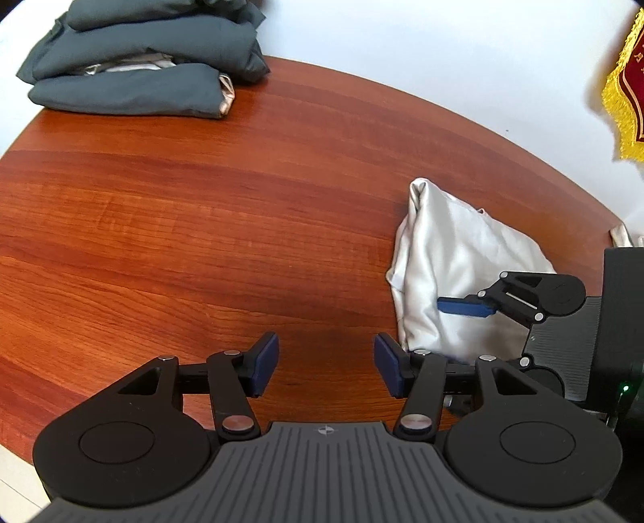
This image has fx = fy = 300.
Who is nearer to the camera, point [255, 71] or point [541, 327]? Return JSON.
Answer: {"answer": "point [541, 327]"}
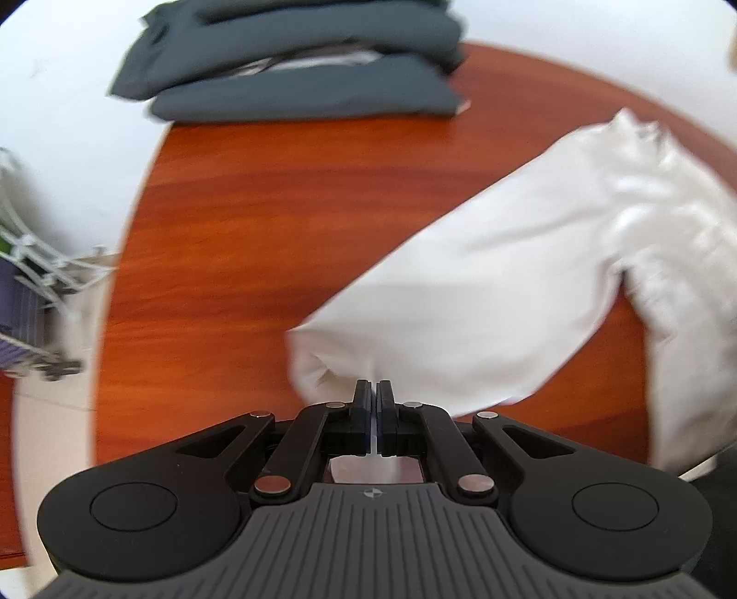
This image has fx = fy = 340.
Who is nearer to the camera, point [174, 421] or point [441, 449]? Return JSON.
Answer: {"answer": "point [441, 449]"}
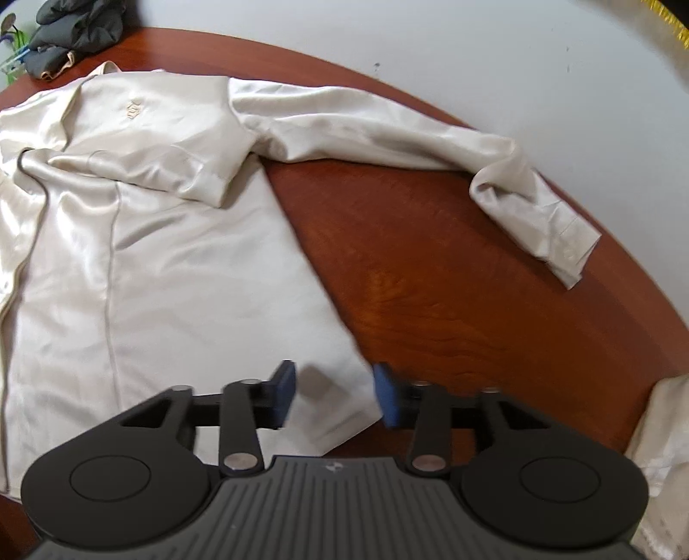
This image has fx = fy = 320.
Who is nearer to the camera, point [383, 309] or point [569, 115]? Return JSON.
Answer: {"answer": "point [383, 309]"}
